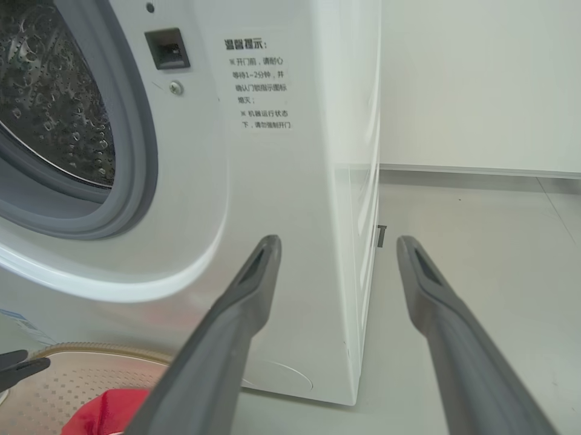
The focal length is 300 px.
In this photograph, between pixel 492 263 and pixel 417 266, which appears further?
pixel 492 263

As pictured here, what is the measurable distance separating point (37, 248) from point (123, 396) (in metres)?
0.220

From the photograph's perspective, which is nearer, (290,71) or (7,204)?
(290,71)

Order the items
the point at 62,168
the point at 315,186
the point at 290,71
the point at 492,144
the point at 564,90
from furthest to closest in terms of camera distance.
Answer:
the point at 492,144, the point at 564,90, the point at 62,168, the point at 315,186, the point at 290,71

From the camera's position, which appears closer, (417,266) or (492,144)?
(417,266)

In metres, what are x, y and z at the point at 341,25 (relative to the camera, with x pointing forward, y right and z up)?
(0.163, 0.028, 0.108)

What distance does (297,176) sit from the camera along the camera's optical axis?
0.585 ft

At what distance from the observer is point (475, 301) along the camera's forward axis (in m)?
0.510

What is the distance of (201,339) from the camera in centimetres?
6.5

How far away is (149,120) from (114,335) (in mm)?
343

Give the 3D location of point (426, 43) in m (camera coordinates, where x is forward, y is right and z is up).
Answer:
(0.601, 0.292, 0.376)

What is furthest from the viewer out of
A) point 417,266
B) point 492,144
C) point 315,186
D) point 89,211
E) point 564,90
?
point 492,144

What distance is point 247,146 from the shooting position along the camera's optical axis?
17.5 cm

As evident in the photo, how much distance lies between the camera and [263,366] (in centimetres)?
36.6

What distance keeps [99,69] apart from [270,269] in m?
0.182

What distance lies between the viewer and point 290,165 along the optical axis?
17.5cm

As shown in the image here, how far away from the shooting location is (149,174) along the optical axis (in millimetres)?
238

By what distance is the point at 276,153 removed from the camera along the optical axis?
0.568ft

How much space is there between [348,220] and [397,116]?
0.602m

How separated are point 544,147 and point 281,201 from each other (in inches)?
31.11

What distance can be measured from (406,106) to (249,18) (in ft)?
2.191

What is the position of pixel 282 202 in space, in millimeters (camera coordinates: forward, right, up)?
(195, -5, 10)

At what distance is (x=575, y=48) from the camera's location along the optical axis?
1.678 feet
